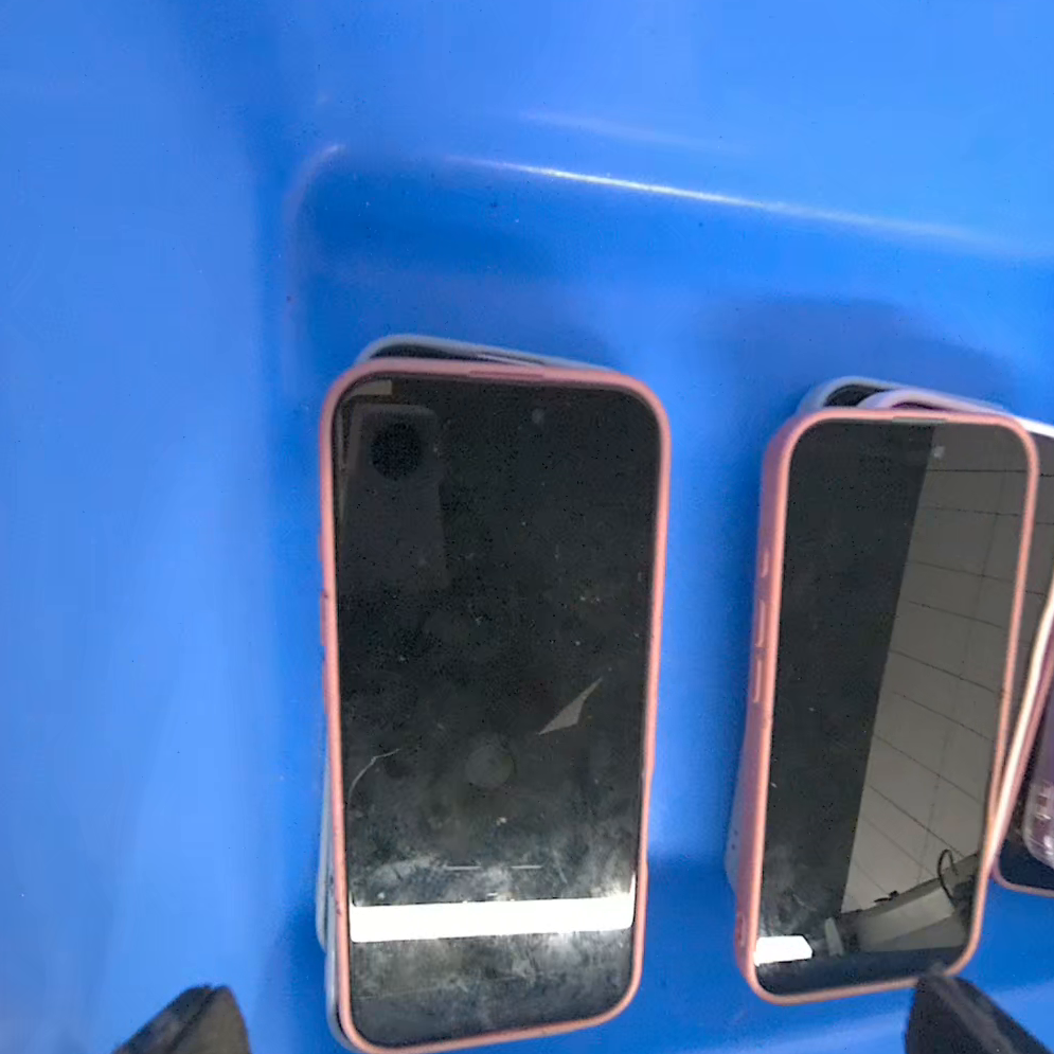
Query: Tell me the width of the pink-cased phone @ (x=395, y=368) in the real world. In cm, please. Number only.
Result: 7.3
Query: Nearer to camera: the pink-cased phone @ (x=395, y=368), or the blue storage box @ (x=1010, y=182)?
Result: pink-cased phone
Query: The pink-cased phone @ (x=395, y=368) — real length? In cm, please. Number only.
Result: 14.7
